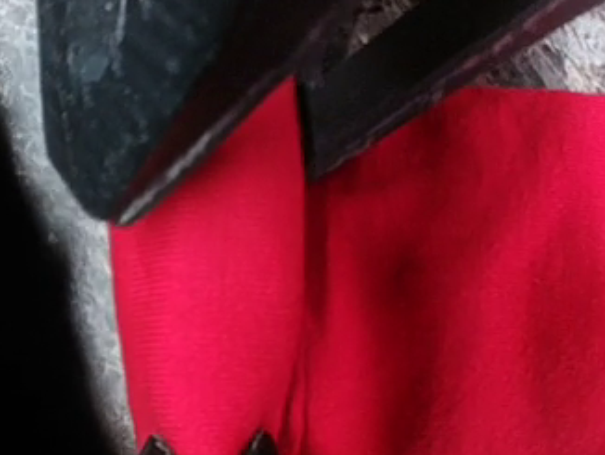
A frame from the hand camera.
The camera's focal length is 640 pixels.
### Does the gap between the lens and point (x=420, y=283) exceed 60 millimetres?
Yes

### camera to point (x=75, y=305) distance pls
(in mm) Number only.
96

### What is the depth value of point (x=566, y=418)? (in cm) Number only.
10.0

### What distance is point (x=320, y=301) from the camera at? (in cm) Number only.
9.4

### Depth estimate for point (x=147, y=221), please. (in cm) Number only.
7.7

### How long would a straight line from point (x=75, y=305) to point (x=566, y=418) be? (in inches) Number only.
3.3

